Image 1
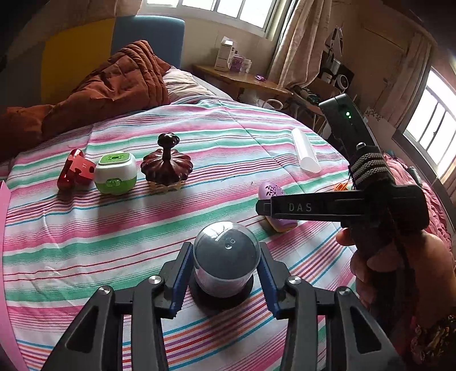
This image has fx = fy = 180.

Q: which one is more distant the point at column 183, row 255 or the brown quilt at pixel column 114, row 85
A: brown quilt at pixel column 114, row 85
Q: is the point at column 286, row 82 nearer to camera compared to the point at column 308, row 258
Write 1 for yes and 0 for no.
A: 0
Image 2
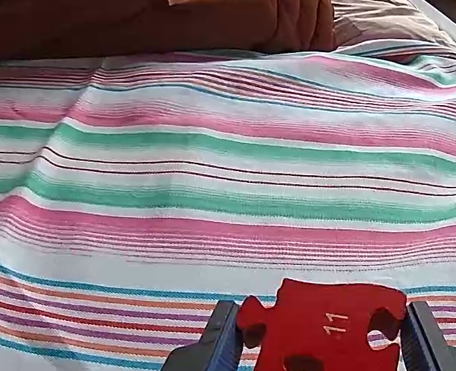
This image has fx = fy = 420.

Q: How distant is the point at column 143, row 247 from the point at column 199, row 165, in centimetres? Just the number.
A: 5.9
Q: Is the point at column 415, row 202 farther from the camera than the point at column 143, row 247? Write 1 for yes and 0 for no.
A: 1
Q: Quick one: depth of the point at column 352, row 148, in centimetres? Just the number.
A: 24.0
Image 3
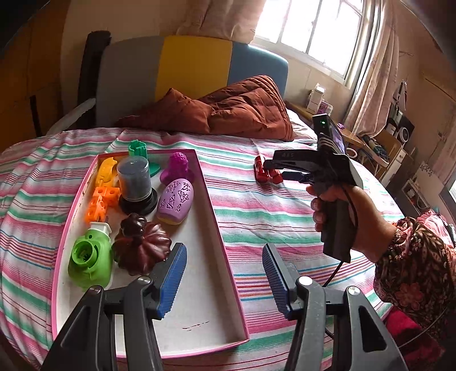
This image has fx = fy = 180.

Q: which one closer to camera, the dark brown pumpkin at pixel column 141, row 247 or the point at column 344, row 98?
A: dark brown pumpkin at pixel column 141, row 247
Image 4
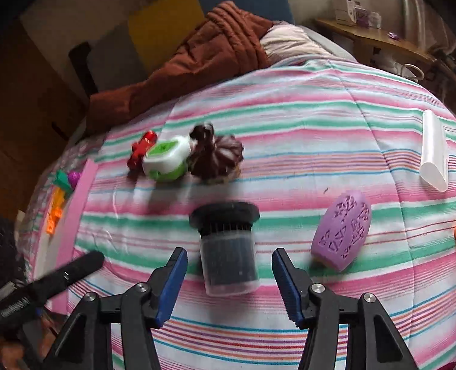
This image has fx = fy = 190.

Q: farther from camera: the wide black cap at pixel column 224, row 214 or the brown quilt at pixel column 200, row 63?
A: brown quilt
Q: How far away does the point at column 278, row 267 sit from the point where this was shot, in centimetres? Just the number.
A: 10.2
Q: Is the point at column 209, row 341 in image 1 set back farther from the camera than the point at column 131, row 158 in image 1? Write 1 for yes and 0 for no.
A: 0
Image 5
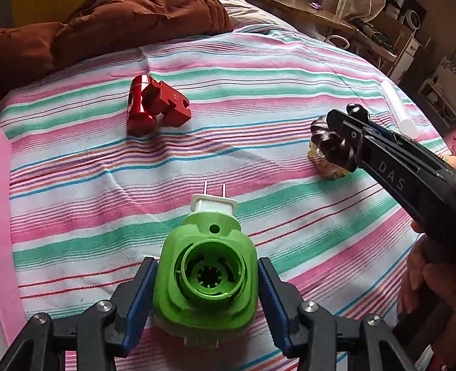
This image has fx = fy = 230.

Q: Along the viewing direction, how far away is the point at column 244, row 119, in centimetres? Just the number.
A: 21.8
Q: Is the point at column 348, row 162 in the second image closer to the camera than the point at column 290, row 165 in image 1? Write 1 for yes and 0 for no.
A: 1
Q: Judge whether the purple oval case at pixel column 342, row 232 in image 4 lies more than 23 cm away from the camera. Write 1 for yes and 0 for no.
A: 0
